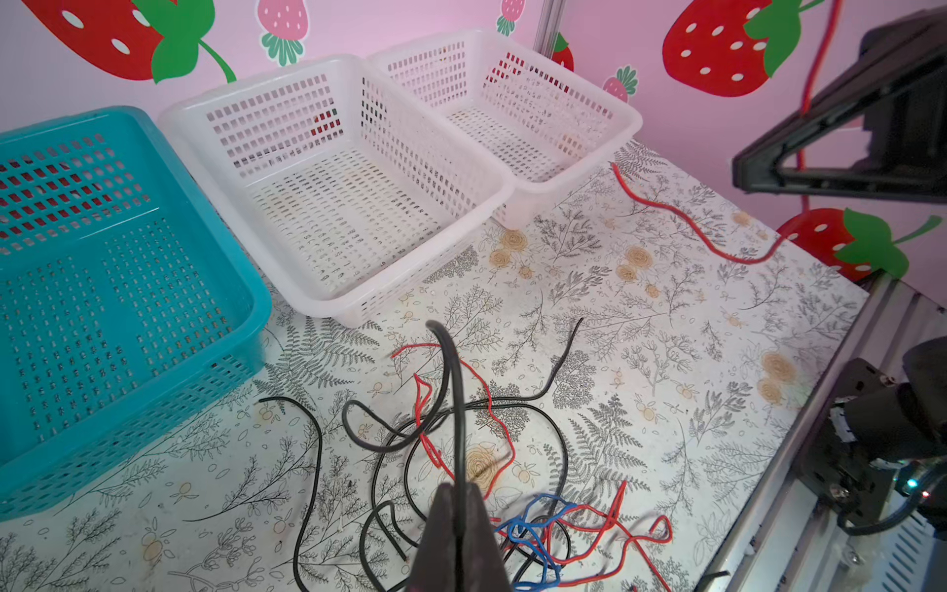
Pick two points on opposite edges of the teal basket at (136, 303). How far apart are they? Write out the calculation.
True span ≈ 34.4 cm
Edges: (135, 109), (135, 451)
Span in the image = 451 - 109 = 342 px
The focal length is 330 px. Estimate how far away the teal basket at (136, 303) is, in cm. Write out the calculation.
Depth = focal length × true span / span in the image = 330 × 34.4 / 342 = 33.2 cm
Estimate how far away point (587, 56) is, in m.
0.702
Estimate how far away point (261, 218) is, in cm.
43.5
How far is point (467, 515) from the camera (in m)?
0.077
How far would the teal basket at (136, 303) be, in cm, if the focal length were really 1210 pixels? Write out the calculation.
Depth = focal length × true span / span in the image = 1210 × 34.4 / 342 = 121.7 cm
